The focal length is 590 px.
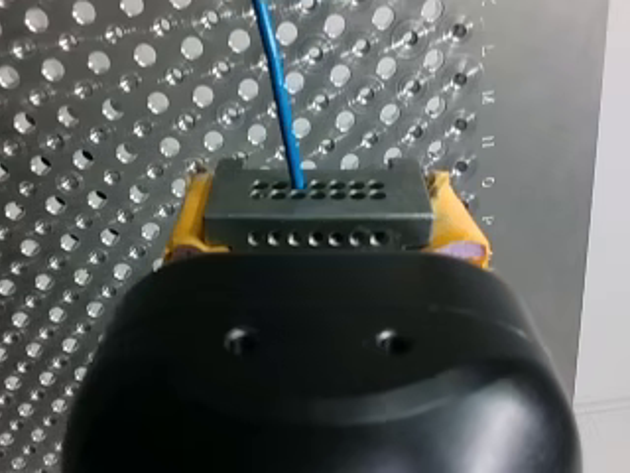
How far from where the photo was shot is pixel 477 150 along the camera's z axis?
275mm

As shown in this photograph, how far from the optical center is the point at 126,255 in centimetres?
29.2

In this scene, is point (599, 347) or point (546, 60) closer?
point (546, 60)

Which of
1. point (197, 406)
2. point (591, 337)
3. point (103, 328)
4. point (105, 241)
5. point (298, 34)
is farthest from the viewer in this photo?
point (591, 337)

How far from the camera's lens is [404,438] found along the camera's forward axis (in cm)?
5.8

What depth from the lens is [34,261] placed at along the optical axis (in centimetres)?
29.1

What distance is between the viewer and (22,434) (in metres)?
0.344

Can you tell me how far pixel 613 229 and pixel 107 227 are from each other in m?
1.037

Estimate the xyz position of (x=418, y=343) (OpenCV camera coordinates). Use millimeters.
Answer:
(11, 12, 65)

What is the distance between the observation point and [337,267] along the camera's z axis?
7.9cm

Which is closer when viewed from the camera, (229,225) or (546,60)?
(229,225)

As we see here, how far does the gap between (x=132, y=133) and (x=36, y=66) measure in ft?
0.154

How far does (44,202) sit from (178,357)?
0.796 ft

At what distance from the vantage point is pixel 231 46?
0.248m

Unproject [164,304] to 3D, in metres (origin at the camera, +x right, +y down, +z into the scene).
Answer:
(-0.019, 0.008, 0.073)

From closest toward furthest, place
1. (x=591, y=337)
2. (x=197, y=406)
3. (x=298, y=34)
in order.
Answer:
1. (x=197, y=406)
2. (x=298, y=34)
3. (x=591, y=337)

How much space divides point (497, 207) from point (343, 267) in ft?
0.745

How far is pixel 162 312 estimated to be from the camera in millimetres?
71

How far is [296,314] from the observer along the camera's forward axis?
70 mm

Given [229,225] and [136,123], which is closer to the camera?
[229,225]

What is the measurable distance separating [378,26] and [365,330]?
0.206 metres

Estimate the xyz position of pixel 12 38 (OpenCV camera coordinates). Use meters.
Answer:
(-0.125, -0.082, 0.243)

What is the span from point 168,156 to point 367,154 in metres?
0.091
